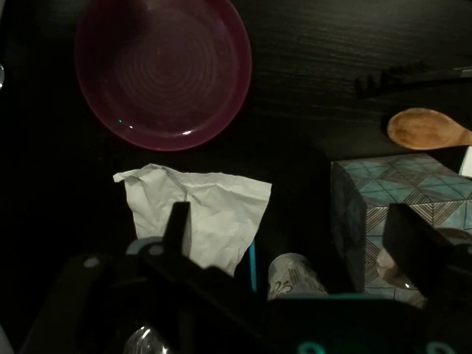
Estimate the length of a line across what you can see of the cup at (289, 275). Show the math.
True size ≈ 6.0 cm
Endpoints: (268, 277), (316, 274)
Size in the image = sqrt((316 - 268)^2 + (277 - 274)^2) = 48 px
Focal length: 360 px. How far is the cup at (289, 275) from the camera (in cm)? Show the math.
Distance = focal length * true size / size in the image = 360 * 6.0 / 48 = 45.0 cm
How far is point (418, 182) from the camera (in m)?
0.34
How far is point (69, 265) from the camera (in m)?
0.11
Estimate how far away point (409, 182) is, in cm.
34.0
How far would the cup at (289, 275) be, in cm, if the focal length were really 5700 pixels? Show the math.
Distance = focal length * true size / size in the image = 5700 * 6.0 / 48 = 712.5 cm
